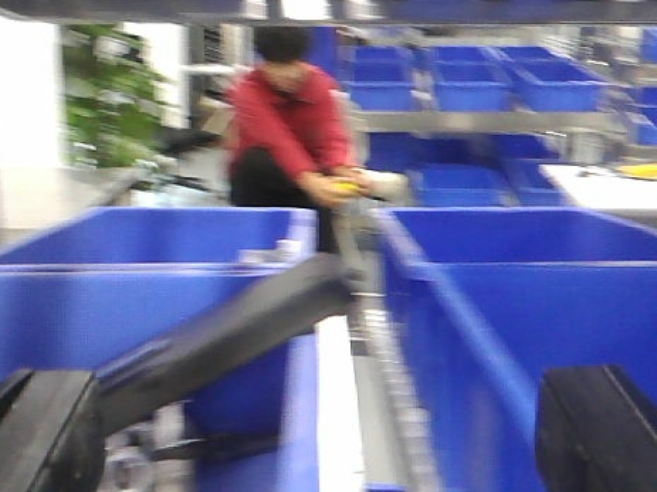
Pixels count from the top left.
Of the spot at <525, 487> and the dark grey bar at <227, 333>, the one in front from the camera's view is the spot at <525, 487>.
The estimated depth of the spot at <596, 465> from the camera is 10.0 cm.
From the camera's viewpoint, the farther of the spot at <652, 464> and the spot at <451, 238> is the spot at <451, 238>.
